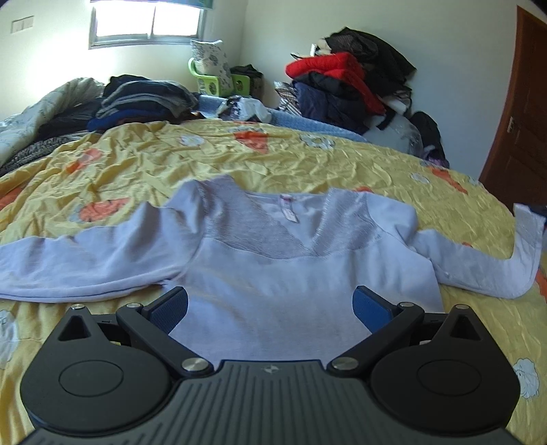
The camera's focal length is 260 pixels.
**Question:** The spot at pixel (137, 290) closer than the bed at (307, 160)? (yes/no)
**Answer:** yes

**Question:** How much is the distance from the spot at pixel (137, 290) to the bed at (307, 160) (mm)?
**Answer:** around 422 millimeters

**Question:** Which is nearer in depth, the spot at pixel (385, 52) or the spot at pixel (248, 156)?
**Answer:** the spot at pixel (248, 156)

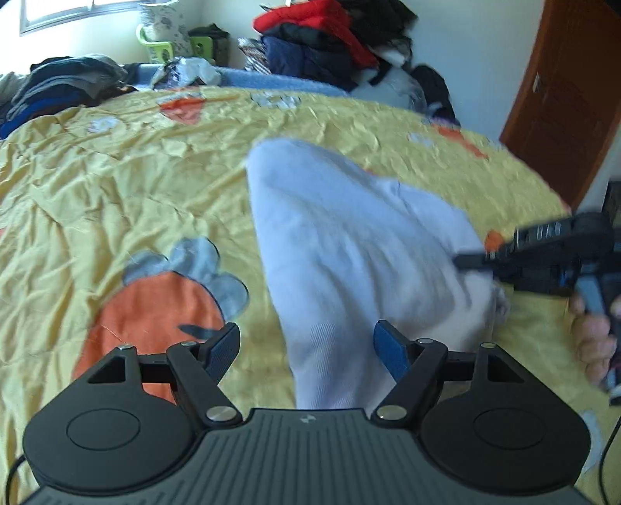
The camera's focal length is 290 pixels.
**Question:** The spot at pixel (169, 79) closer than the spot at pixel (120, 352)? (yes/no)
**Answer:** no

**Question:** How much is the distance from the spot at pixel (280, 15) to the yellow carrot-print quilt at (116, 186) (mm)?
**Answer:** around 1525 millimeters

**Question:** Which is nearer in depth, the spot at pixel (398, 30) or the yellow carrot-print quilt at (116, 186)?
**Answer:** the yellow carrot-print quilt at (116, 186)

